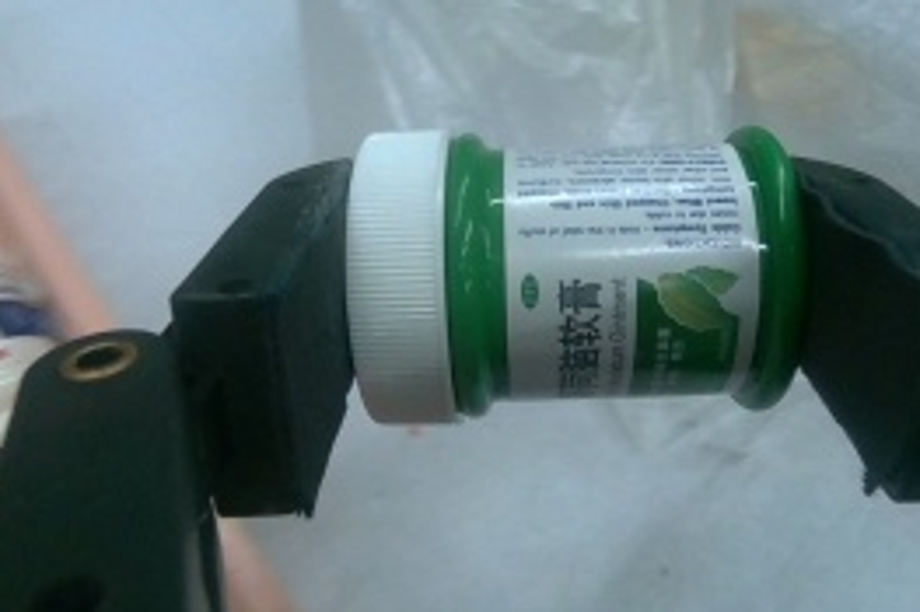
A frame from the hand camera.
Estimate the distance between the camera and the green ointment jar at (571, 274). (in centimetres)
Answer: approximately 8.4 centimeters
Determine whether the green ointment jar at (571, 274) is wider than 5 centimeters.
Answer: no
how long the green ointment jar at (571, 274) is in centimetres?
Answer: approximately 5.1 centimeters
